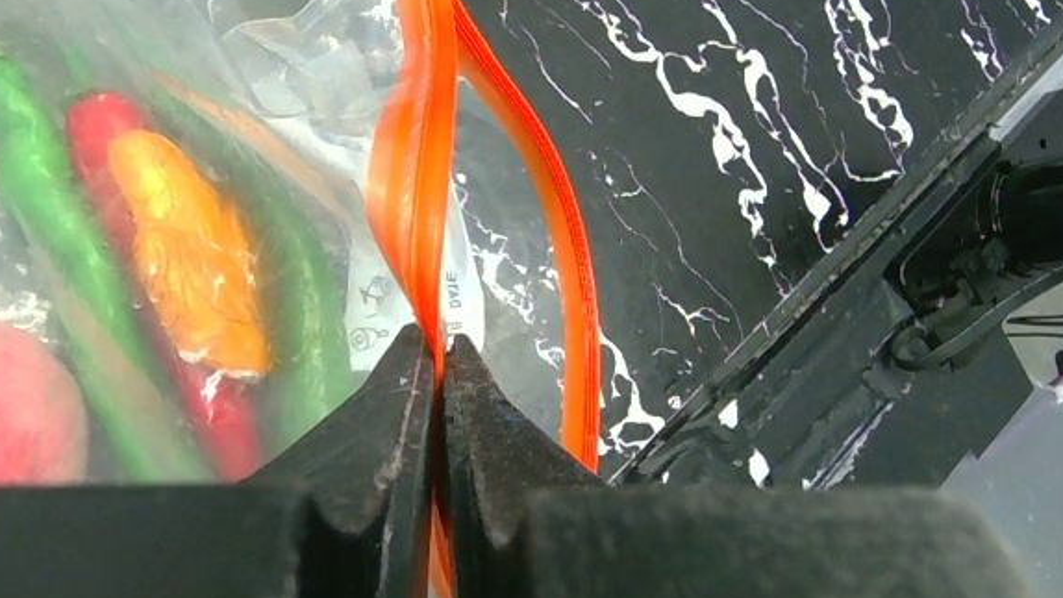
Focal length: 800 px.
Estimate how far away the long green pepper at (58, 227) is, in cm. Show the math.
Physical size ≈ 2.3 cm
Edge pixels: (28, 241), (91, 214)
Size in pixels = √((91 − 28)² + (241 − 214)²) = 69 px
Depth = focal length × physical size / size in pixels = 800 × 2.3 / 69 = 26.7 cm
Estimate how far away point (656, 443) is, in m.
0.362
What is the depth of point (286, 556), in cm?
3.6
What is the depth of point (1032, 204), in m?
0.416
